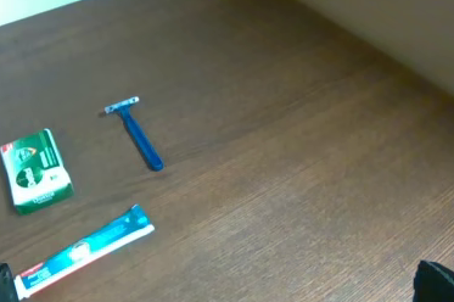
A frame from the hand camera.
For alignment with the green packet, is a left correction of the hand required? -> yes
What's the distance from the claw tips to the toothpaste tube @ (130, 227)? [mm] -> about 302 mm
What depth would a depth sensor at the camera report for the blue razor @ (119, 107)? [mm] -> about 500 mm
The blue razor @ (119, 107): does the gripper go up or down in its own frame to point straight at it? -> down
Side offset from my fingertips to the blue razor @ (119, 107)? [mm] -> 110 mm to the left
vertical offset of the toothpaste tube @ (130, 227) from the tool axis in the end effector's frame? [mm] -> 164 mm down
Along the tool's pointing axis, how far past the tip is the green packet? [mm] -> about 276 mm
